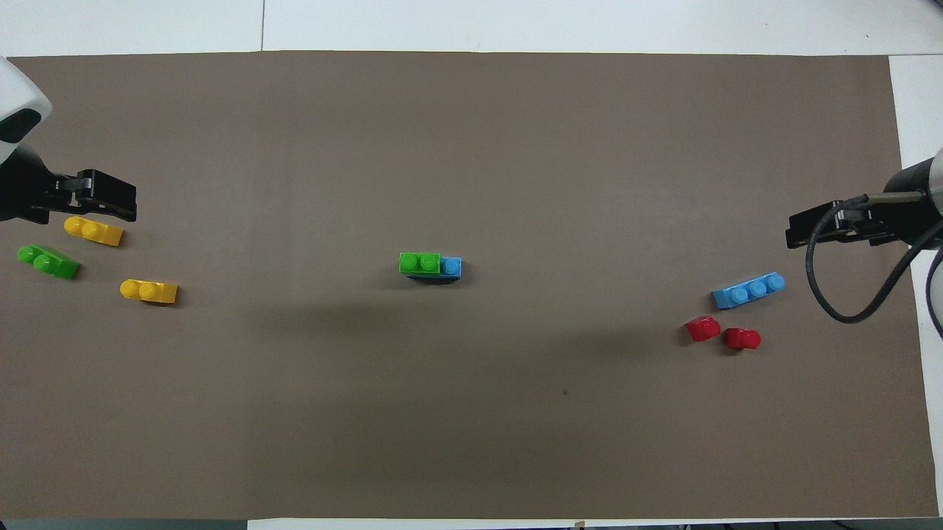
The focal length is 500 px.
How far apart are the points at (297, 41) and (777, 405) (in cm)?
103.8
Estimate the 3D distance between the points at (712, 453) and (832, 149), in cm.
56.7
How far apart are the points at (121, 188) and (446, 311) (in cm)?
49.2
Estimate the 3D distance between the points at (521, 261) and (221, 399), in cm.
54.4
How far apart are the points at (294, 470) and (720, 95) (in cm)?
96.5
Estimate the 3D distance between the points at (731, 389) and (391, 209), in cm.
64.7
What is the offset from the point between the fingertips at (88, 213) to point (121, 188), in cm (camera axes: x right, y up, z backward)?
7.8, 1.9, 5.9
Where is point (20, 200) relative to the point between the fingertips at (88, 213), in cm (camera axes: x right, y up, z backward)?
4.1, -0.2, 12.8
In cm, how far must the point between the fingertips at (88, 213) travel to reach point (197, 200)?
33.5
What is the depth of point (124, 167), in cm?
88.1
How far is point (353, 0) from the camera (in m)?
0.92
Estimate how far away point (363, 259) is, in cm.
85.7
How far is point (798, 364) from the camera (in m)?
0.84
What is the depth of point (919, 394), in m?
0.83
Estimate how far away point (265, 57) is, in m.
0.90
